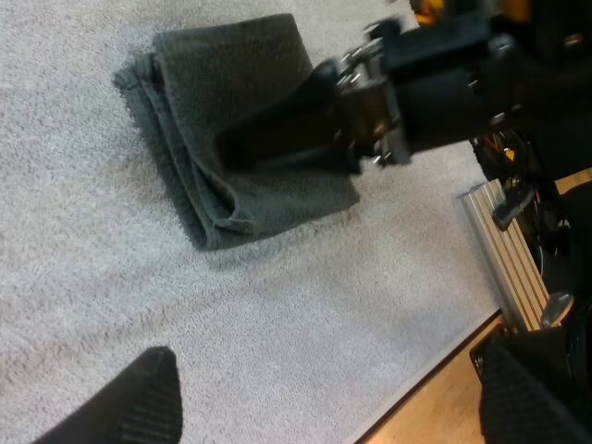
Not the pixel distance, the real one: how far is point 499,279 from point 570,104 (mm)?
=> 356
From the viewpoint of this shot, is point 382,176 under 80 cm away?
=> Yep.
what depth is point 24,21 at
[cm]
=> 32.4
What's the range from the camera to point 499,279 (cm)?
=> 58.9
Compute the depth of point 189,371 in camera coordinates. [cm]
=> 33.4
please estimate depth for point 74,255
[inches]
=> 12.0
